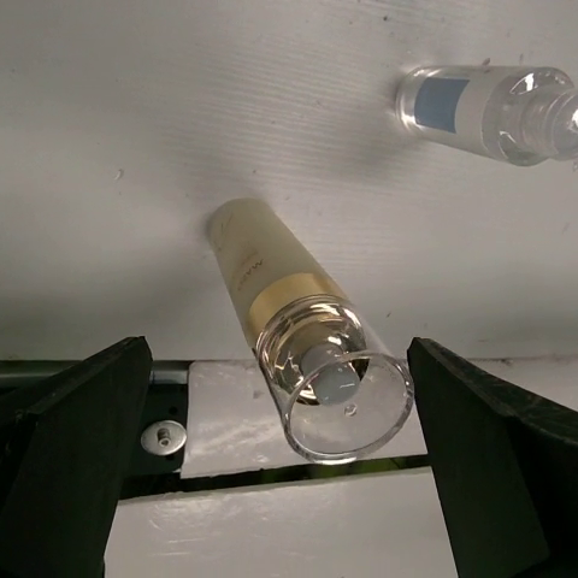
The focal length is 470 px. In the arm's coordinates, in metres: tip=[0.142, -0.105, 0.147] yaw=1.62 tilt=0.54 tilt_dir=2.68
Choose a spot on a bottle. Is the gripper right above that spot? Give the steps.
Bottle: at (294, 325)
Where the gripper would land: (278, 347)
Error right in the picture ~ 0.006 m
Error up in the picture ~ 0.005 m
Picture right, in the arm's axes = (cos(yaw), sin(yaw)) = (cos(1.62), sin(1.62)) = (-0.049, 0.999)
Picture up, in the arm's axes = (-sin(yaw), cos(yaw)) = (-0.999, -0.049)
Move = error right * picture right + error up * picture up = 0.006 * (-0.049, 0.999) + 0.005 * (-0.999, -0.049) = (-0.005, 0.006) m
New position = tip + move = (0.142, -0.105) + (-0.005, 0.006) = (0.137, -0.099) m
Distance to move = sqrt((-0.005)**2 + 0.006**2) = 0.008 m
Lined up (within 0.02 m)? 0.008 < 0.02, so yes
